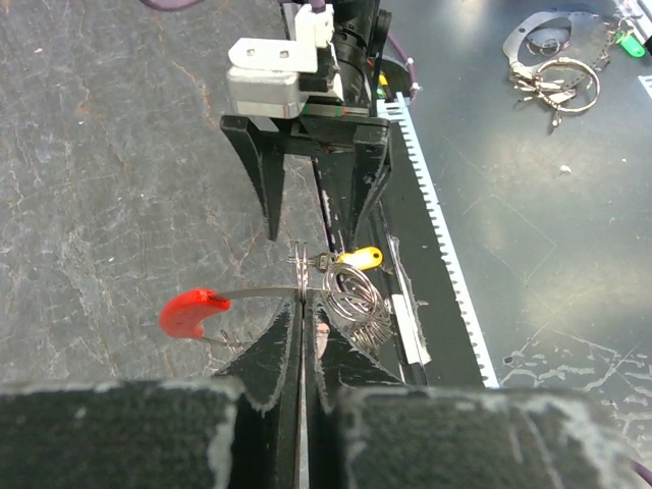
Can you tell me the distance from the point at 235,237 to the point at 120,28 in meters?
0.365

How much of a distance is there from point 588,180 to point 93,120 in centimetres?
59.5

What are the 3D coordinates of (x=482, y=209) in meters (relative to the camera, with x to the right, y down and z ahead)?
(0.176, -0.039, 0.502)

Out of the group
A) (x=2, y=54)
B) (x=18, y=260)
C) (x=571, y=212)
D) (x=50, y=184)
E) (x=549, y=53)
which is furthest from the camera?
(x=549, y=53)

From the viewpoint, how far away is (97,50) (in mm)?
566

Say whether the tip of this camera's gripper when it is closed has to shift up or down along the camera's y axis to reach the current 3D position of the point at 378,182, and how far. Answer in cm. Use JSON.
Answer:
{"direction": "up", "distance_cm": 6.8}

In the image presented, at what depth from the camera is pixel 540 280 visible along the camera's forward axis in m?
0.467

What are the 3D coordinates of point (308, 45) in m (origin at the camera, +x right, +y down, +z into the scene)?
(-0.010, -0.106, 0.235)

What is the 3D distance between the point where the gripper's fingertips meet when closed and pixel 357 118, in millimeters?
172

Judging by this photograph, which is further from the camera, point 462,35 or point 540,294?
point 462,35

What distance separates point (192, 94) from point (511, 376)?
1.578ft

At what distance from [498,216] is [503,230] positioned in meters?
0.018

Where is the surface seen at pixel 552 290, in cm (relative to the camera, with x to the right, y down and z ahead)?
(23.5, 4.8, 46.4)

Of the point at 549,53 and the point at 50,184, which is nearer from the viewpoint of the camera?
the point at 50,184

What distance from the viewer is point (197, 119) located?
528mm

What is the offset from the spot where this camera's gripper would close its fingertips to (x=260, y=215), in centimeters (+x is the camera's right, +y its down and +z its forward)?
(-6.4, -5.0, 32.8)

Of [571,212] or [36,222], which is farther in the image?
[571,212]

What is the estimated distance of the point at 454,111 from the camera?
1.855 feet

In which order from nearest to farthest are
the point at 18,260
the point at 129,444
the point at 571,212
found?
1. the point at 129,444
2. the point at 18,260
3. the point at 571,212

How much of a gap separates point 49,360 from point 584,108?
680 mm

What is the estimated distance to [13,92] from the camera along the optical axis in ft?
1.722

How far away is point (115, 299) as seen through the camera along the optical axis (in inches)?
16.65

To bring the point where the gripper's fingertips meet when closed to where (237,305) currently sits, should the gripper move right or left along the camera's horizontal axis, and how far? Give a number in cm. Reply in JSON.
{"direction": "left", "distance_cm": 7.9}

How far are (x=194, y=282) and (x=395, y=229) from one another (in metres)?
0.219

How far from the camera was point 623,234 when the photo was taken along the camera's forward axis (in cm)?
50.2

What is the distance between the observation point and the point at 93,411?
3.2 cm

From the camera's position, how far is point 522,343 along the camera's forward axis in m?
0.435
